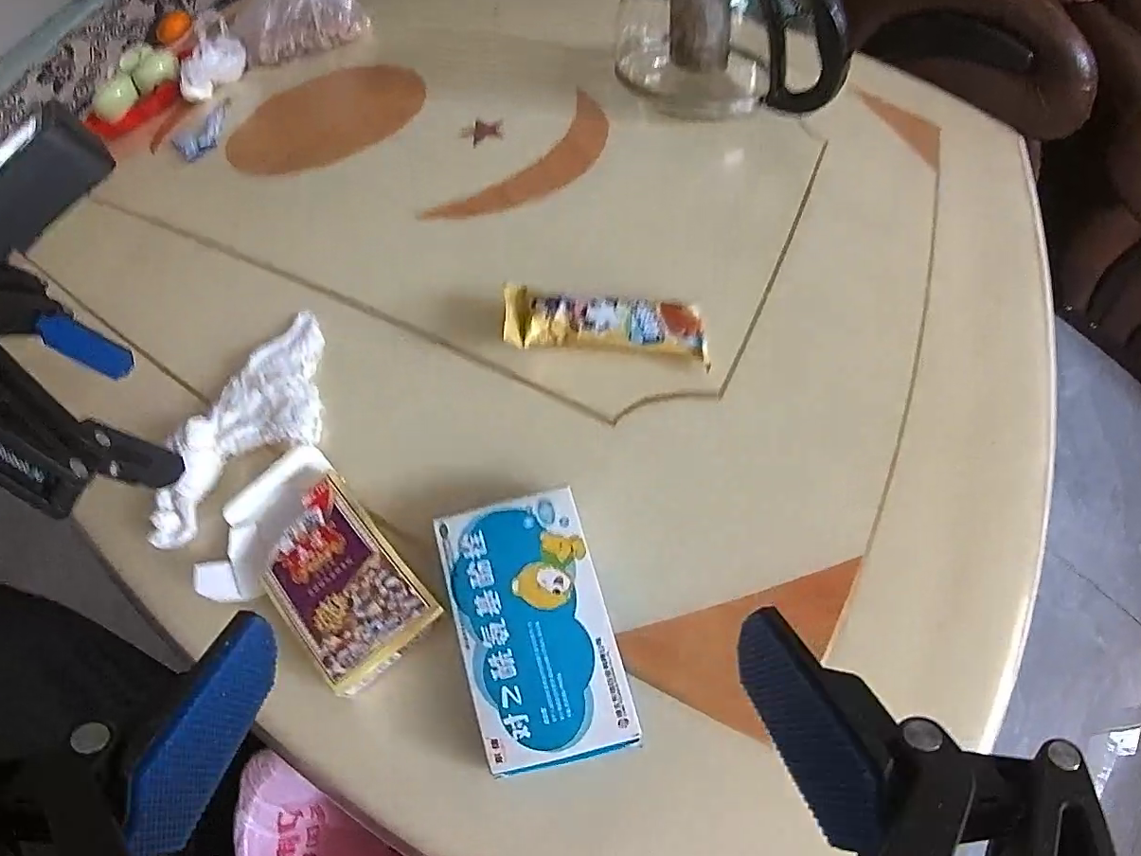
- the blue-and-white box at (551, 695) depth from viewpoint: 21 centimeters
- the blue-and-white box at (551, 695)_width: 6 centimeters
